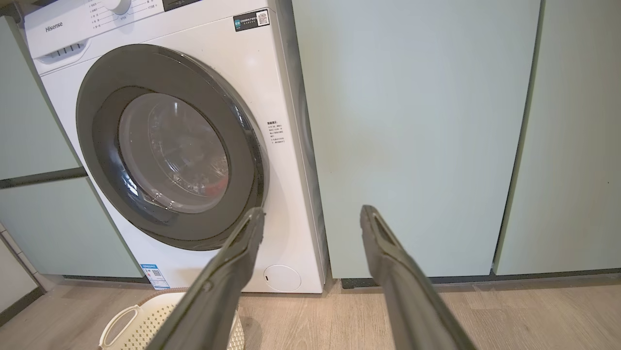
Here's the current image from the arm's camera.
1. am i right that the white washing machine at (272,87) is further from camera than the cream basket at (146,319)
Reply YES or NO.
NO
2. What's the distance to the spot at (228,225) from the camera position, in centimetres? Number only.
58
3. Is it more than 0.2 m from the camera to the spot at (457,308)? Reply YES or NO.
YES
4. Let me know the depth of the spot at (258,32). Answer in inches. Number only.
17
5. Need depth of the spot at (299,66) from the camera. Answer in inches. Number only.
18
